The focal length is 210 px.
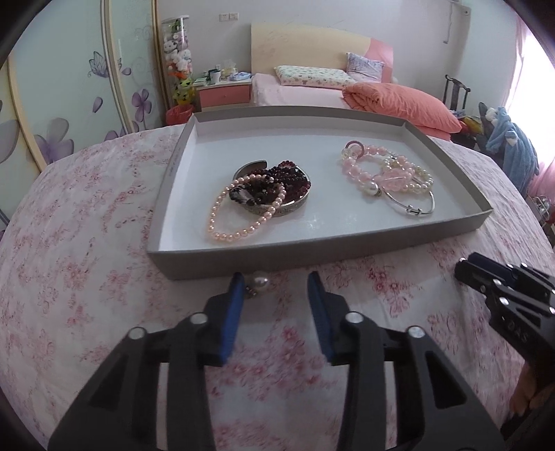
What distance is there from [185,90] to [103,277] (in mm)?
1952

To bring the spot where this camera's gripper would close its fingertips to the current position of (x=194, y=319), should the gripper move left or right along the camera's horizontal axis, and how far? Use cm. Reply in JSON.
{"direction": "left", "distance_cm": 3.2}

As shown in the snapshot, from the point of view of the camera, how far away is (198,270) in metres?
0.121

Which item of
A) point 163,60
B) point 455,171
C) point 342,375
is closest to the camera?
point 342,375

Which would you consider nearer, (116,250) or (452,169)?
(116,250)

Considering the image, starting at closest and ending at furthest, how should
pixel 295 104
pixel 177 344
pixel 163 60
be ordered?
pixel 177 344 < pixel 295 104 < pixel 163 60

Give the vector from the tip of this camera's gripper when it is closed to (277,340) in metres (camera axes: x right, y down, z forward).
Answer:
(0.001, 0.030, -0.021)

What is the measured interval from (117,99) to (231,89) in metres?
0.930

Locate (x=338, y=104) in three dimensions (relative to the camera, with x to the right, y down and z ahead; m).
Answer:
(0.400, -0.792, 1.179)

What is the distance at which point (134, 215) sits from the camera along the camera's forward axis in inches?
6.46

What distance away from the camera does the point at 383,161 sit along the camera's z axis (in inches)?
8.35

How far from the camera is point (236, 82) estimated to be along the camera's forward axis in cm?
143.9

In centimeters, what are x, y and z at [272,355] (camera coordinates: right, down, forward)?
(-0.2, 7.2, 10.4)

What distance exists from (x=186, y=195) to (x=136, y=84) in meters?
1.666

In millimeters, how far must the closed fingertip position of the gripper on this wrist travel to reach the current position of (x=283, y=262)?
14

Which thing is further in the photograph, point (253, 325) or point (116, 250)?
point (116, 250)

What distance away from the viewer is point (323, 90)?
1.346 m

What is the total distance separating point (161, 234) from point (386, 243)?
15.1 cm

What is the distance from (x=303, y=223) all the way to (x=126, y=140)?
315 mm

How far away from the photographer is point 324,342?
7.4 cm

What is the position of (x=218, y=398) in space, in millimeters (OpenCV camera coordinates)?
(-32, 94, 85)

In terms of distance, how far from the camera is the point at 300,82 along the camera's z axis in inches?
53.83

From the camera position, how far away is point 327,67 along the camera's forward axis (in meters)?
1.592

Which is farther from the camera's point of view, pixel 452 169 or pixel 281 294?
pixel 452 169

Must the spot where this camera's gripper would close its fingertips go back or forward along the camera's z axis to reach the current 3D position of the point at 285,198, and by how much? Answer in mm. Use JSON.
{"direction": "forward", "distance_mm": 35}

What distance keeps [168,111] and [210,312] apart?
1975 millimetres

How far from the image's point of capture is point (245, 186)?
0.169 metres
